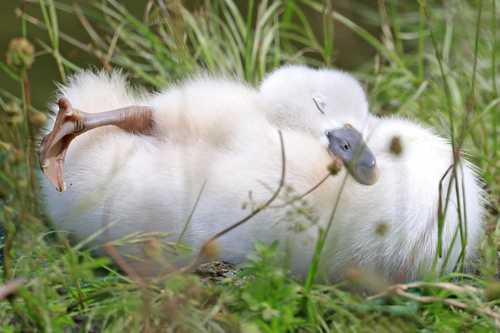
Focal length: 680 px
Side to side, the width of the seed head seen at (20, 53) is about 0.014 m.
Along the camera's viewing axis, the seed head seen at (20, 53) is 0.326 m out.
